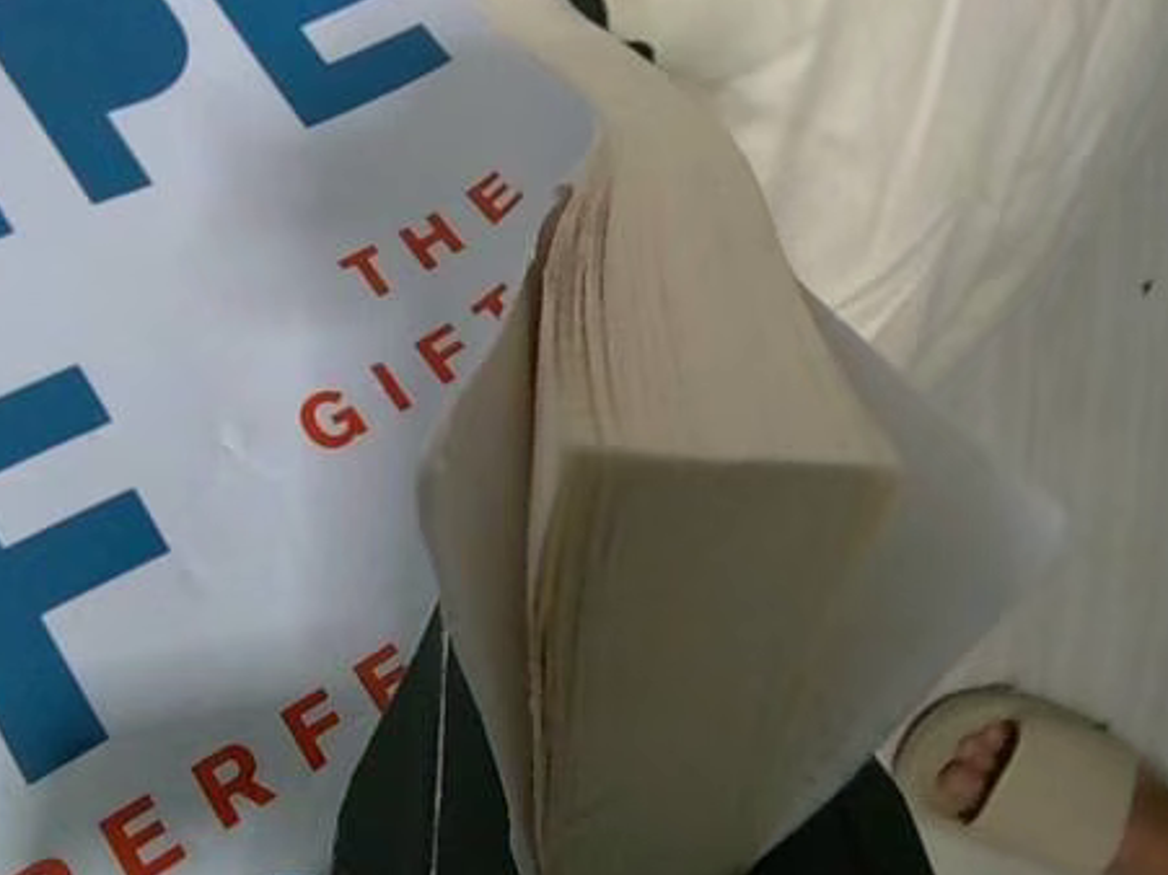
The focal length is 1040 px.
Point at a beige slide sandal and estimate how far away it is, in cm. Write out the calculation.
Location: (1057, 806)
Edges: (990, 844), (1046, 701)
Span in pixels = √((1046 - 990)² + (844 - 701)²) = 154 px
Physical span ≈ 10.3 cm
Distance from the camera = focal length · physical span / span in pixels = 1040 · 10.3 / 154 = 69.6 cm
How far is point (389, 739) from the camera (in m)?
0.070
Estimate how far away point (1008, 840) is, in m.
0.683
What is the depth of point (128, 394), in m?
0.119
